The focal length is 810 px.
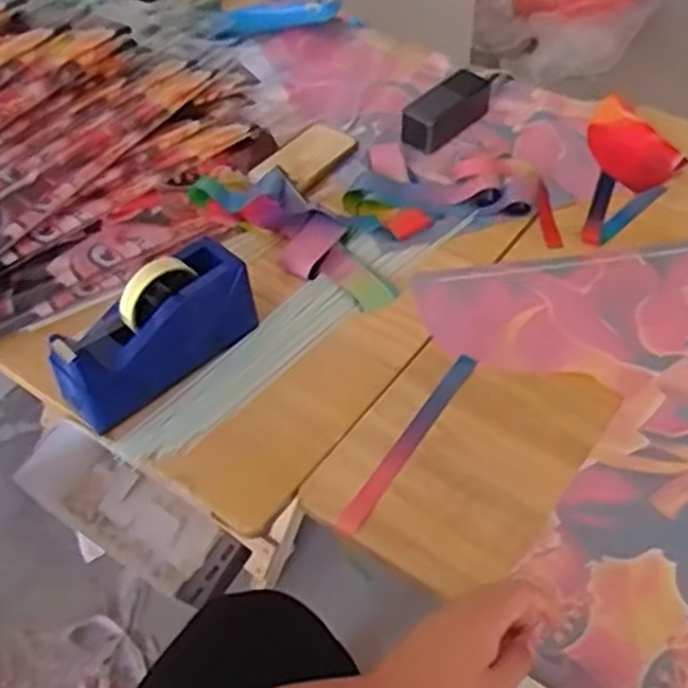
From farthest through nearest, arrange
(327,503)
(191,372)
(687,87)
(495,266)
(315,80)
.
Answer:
1. (687,87)
2. (315,80)
3. (495,266)
4. (191,372)
5. (327,503)

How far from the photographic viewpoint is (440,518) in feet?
2.341

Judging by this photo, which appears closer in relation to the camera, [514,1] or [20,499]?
[20,499]

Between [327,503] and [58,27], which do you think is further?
[58,27]

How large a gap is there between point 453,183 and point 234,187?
0.271 m

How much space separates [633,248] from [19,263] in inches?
26.85

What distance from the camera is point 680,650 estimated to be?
62.8cm

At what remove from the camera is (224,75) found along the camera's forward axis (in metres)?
1.069

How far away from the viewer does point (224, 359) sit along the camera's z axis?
83.8 cm

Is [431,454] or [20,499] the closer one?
[431,454]

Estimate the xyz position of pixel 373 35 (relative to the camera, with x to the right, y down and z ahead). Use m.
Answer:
(0.045, -0.463, 1.223)

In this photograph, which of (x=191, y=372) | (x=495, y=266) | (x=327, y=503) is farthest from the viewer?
(x=495, y=266)

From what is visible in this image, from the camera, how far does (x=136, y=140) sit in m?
0.975

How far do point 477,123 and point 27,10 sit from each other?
589mm

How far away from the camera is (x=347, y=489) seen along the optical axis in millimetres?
735

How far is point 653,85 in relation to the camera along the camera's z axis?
6.456ft

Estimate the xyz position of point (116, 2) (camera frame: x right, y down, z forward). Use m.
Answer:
(-0.288, -0.432, 1.038)

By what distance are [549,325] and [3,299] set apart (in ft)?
1.874

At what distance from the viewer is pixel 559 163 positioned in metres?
1.021

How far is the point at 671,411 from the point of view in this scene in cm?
77.0

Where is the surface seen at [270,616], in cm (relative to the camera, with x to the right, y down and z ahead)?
(-6.2, 22.9, 67.7)

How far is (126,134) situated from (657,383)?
26.05 inches

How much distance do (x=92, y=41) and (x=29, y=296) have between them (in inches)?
13.80
